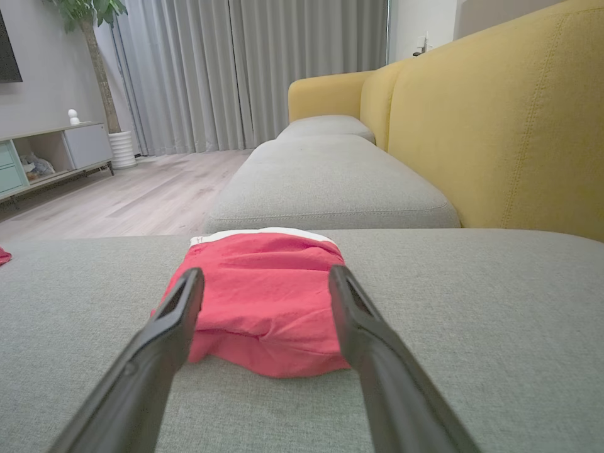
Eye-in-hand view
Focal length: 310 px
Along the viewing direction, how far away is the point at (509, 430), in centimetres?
18.6 centimetres

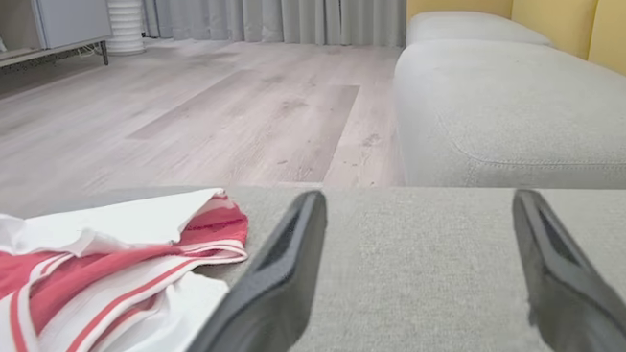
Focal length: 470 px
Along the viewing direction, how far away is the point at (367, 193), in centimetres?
45.0 centimetres

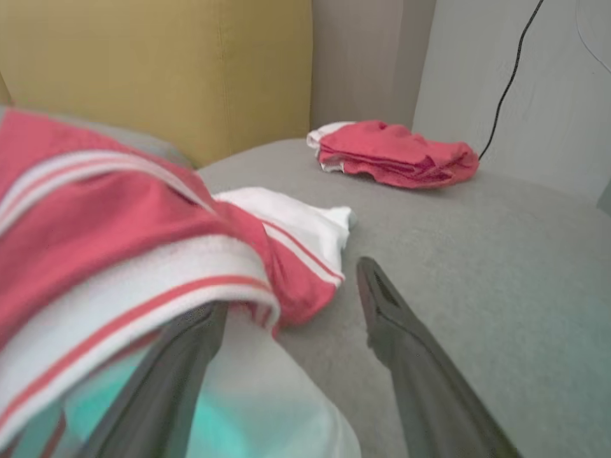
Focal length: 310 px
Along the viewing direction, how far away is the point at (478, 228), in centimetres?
27.9 centimetres

